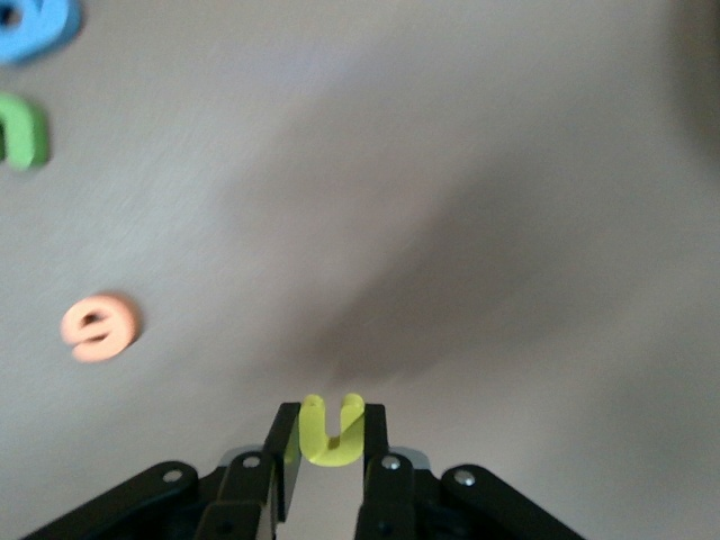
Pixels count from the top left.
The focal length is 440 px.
Is distance camera to the spot at pixel [429, 144] smaller than 10 inches?
(a) Yes
(b) No
-> a
What distance is there between the spot at pixel [475, 419] and the spot at pixel [161, 522]?
(a) 3.3 inches
(b) 6.1 inches
-> b
Distance of the spot at pixel [676, 34] from the lens?
(a) 3.6 inches
(b) 7.5 inches
(c) 0.8 inches
(d) 1.7 inches
-> b
Tell me which of the spot at pixel [161, 522] and the spot at pixel [636, 422] sits nearer to the lens.
(a) the spot at pixel [636, 422]
(b) the spot at pixel [161, 522]
-> b
Which has the larger distance to the camera, the spot at pixel [187, 42] or the spot at pixel [475, 419]?
(a) the spot at pixel [475, 419]
(b) the spot at pixel [187, 42]
-> a
How far would I have to move to get from the spot at pixel [636, 422] to the spot at pixel [676, 34] in a straight line?
(a) 29.5 inches
(b) 7.4 inches
(c) 14.8 inches
-> b
